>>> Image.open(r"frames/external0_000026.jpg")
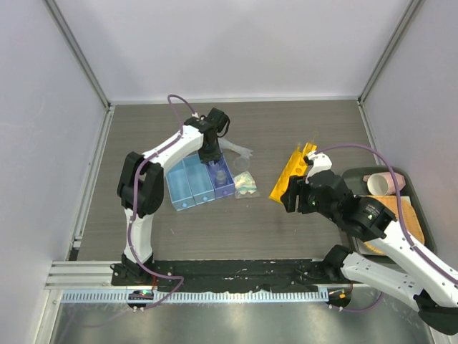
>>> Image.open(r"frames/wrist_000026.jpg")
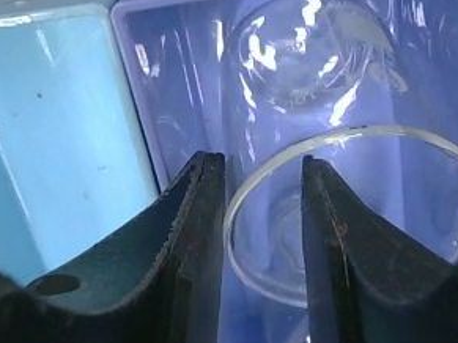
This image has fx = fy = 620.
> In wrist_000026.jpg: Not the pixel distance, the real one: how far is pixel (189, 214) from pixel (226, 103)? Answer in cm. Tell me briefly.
A string stretched from pixel (189, 214) to pixel (226, 103) would measure 12.4 cm.
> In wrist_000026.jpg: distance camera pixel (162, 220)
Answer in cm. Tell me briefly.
The z-distance from the camera to pixel (162, 220) is 10.1 cm.
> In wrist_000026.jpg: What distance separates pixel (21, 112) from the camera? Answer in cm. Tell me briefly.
The camera sees pixel (21, 112) at a depth of 21.1 cm.
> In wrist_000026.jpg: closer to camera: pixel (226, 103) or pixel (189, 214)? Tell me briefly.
Weighing pixel (226, 103) against pixel (189, 214) for camera distance, the nearer is pixel (189, 214).
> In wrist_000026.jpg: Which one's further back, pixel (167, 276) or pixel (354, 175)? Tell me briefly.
Of pixel (167, 276) and pixel (354, 175), the one sitting further away is pixel (354, 175).
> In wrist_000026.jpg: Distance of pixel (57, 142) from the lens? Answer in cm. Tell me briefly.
The depth of pixel (57, 142) is 21.8 cm.
